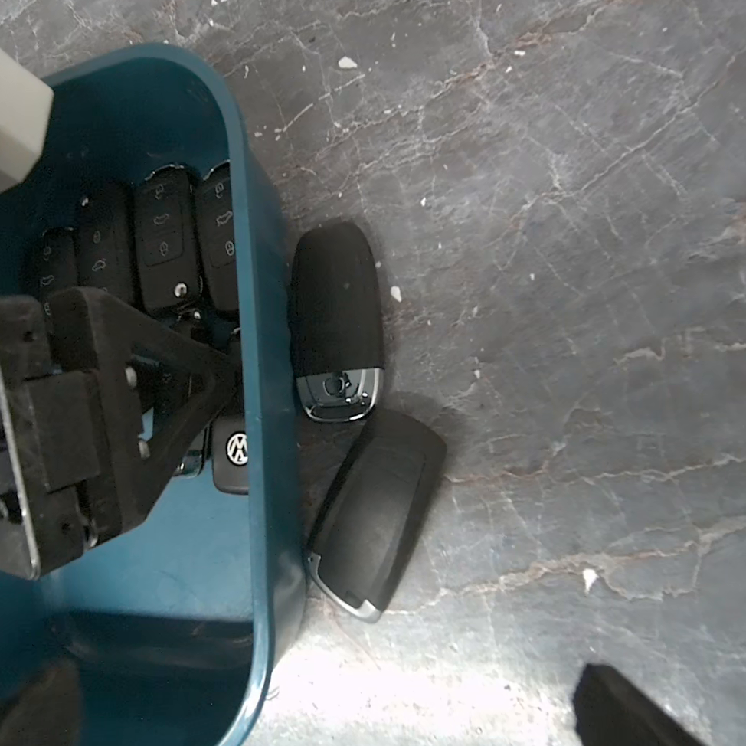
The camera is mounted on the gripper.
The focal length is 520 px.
Please indicate whether the robot's gripper is to the left or right of the dark teal storage box at (175, 610) in the image.
right
Based on the image, should the gripper go right or left to line up with the black car key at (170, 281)?
left
Toward which side of the frame must the fob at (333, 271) be moved to get to the black car key? Say left or right.
left
Tell me whether the dark teal storage box at (175, 610) needs to go down or up in the image to reach the black car key.
up
I need the image direction: is the fob up or down from the dark teal storage box at (175, 610) in this shot?
up
